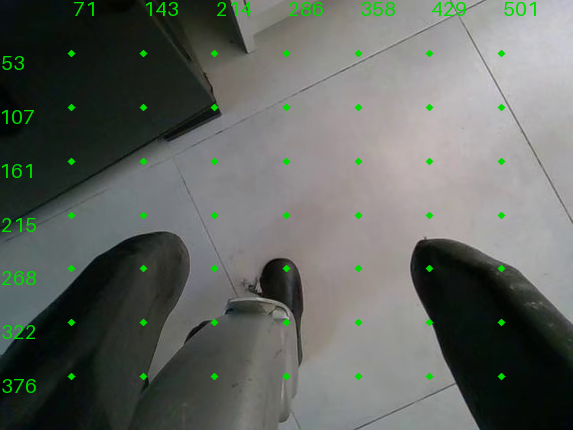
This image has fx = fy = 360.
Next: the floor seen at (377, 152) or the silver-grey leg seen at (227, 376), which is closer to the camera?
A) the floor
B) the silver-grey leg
B
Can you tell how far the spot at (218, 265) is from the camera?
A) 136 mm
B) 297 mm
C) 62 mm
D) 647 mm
D
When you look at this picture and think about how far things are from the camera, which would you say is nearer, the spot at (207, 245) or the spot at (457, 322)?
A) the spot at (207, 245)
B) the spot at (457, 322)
B
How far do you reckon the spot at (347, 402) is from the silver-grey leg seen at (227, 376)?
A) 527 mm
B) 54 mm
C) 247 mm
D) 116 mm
A
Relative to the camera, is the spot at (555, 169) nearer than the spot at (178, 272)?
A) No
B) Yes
A
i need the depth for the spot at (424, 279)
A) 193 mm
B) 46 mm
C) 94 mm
C
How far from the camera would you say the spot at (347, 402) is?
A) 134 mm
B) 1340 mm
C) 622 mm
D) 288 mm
C
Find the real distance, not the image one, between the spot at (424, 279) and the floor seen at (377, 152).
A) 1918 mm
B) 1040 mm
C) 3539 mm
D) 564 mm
D
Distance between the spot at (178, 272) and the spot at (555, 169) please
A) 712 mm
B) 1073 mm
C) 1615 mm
A
